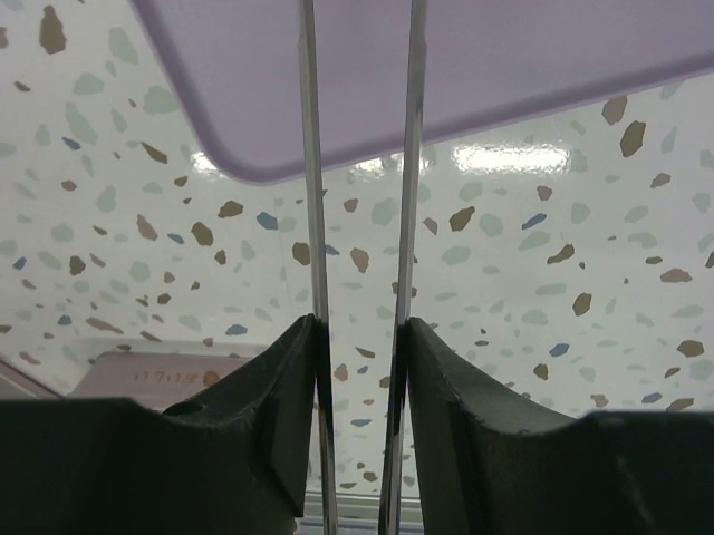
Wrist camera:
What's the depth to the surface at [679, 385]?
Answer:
Close to 35.1 cm.
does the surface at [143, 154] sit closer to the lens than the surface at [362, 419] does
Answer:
yes
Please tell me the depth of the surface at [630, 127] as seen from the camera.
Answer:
24.4 cm.
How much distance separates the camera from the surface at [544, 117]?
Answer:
It's roughly 24.6 cm from the lens.
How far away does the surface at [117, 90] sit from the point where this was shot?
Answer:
Approximately 25.5 cm.
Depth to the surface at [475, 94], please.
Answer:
I'd estimate 23.8 cm.
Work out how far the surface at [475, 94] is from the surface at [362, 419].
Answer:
Around 29.4 cm, point to point.
